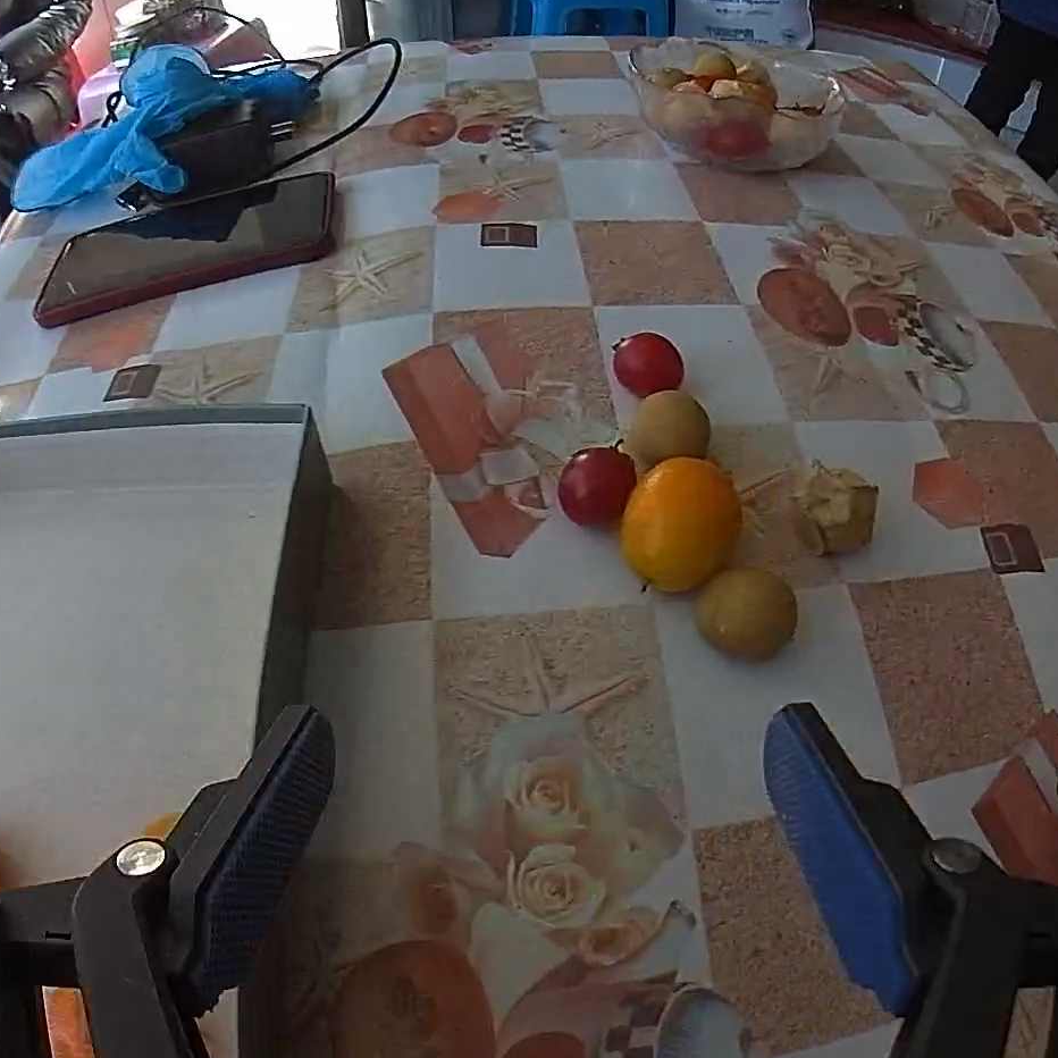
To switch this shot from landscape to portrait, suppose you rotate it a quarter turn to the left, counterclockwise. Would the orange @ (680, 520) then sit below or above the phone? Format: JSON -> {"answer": "above"}
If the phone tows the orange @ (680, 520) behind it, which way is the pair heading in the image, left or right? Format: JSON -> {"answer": "left"}
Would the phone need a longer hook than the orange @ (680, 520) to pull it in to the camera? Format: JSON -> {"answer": "yes"}
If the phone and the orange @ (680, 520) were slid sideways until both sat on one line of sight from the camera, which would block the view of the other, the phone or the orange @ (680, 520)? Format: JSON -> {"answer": "the orange"}
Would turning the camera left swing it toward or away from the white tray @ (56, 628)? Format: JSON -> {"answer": "toward"}
